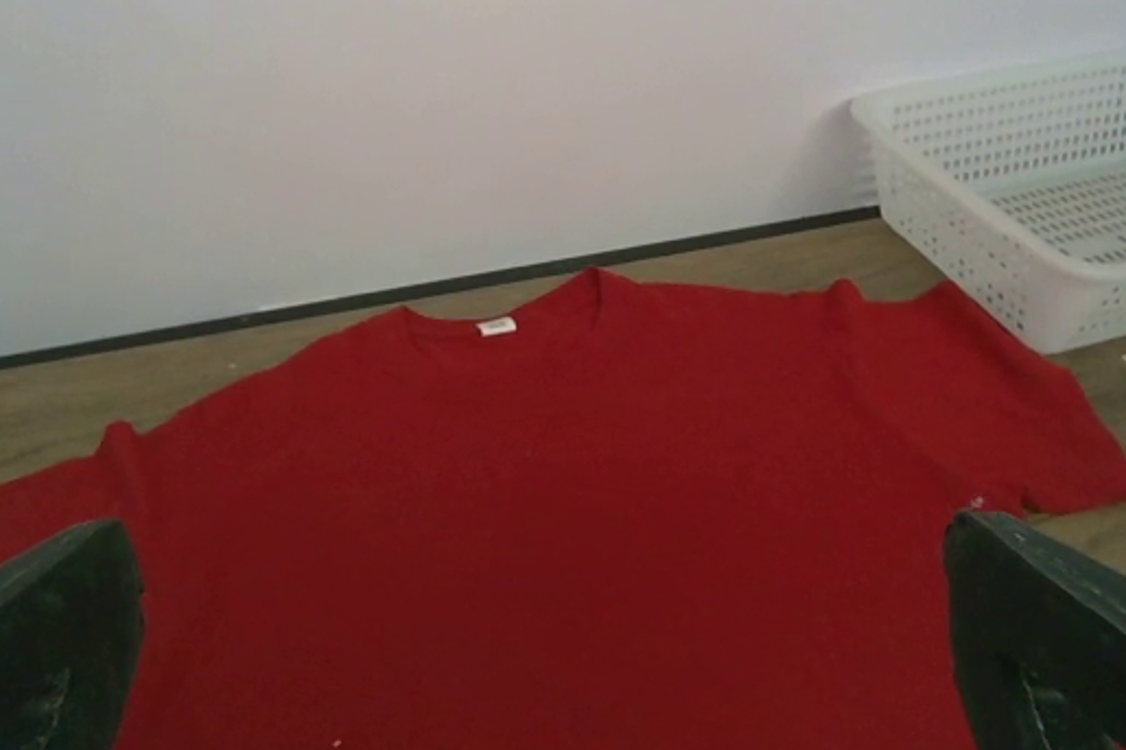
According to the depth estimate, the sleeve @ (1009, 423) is 54.2 centimeters from the camera.
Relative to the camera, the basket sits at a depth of 76.9 centimeters.
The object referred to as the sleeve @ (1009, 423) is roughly 21.8 centimeters long.
